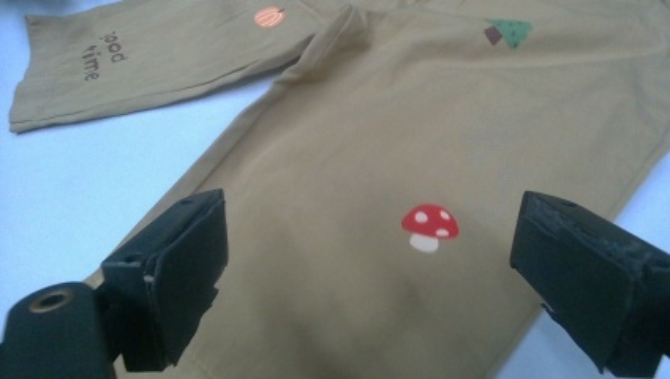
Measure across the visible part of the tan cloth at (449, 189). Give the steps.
True span ~ 21.7 cm
Opposite edges: (173, 189), (632, 189)
Span in the image = 632 - 173 = 459 px
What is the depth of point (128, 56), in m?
0.25
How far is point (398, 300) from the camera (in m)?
0.13
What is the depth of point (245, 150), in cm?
18.4
